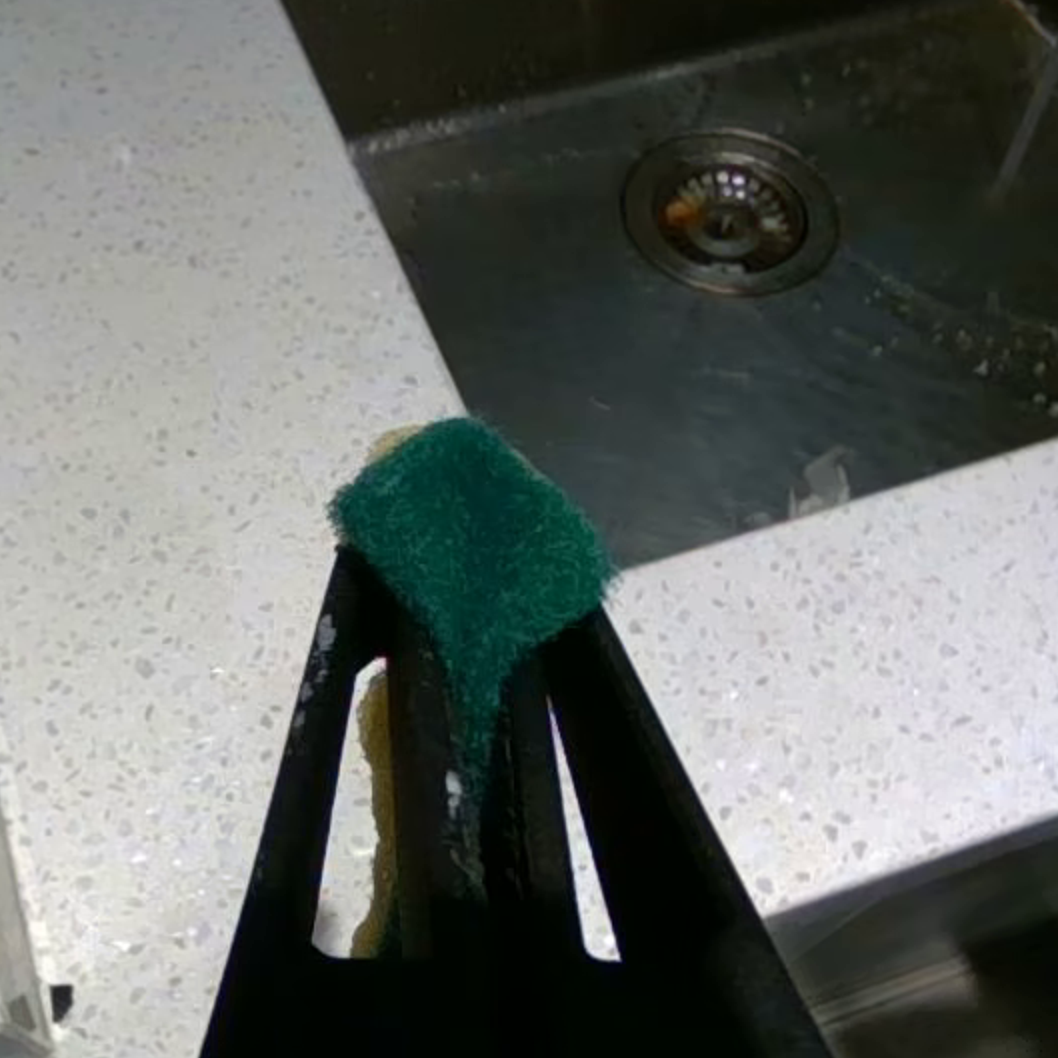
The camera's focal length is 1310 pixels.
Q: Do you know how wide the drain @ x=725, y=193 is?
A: about 116 millimetres
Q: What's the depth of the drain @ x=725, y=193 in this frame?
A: about 723 millimetres
